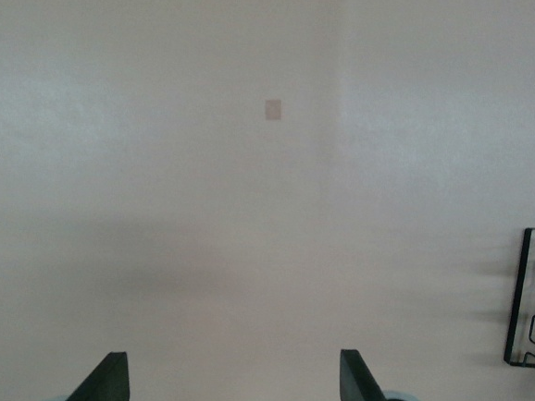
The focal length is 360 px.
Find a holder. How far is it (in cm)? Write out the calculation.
Position in the image: (528, 296)
Endpoints: (527, 228), (527, 367)
Span in the image = 367 − 228 = 139 px
True span ≈ 22.8 cm
Distance from the camera = focal length × true span ÷ span in the image = 360 × 22.8 ÷ 139 = 59.1 cm
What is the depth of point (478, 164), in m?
0.54
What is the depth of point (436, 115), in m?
0.53
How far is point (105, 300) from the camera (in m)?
0.59
